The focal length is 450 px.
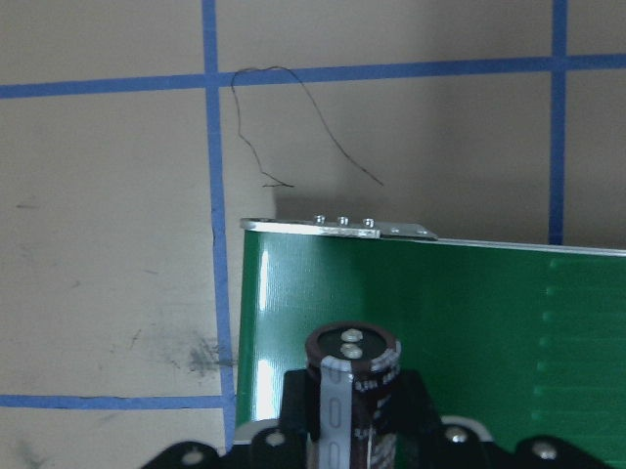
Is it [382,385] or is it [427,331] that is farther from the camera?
[427,331]

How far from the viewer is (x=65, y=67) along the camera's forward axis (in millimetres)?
332

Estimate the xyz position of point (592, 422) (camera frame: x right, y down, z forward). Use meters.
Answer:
(0.162, 0.111, 0.265)

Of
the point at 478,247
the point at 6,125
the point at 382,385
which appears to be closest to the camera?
the point at 382,385

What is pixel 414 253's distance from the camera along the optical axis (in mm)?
262

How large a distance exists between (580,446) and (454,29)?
0.914 feet

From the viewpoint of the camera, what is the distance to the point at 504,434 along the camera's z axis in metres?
0.269

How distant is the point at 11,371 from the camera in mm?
360

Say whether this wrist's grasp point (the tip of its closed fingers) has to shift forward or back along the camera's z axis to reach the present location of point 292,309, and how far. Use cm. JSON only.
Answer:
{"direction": "forward", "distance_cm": 10.8}

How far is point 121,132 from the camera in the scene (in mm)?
335

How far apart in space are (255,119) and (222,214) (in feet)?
0.242

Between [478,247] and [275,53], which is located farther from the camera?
[275,53]

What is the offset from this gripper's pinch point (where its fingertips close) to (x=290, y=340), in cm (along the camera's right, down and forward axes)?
(-2.8, 0.6, 11.1)

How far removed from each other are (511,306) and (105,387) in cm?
30.5

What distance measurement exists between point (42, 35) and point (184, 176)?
0.147m

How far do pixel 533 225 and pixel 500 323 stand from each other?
0.097m

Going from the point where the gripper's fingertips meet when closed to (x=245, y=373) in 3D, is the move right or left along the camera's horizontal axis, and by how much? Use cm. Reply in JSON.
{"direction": "left", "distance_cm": 5.5}

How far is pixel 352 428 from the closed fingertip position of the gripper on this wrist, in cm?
1.9

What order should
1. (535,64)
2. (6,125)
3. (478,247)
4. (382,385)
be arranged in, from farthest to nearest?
(6,125), (535,64), (478,247), (382,385)

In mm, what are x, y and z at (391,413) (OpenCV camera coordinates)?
(24, 58, 147)

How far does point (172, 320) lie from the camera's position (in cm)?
34.7

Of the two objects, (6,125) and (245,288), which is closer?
(245,288)

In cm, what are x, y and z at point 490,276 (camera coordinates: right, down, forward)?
(10.0, 2.4, 26.1)

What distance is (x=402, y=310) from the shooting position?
0.266 m

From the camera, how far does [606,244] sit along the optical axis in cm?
32.2

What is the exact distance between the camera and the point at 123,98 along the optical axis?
0.332 m

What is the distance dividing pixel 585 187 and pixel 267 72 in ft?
0.786
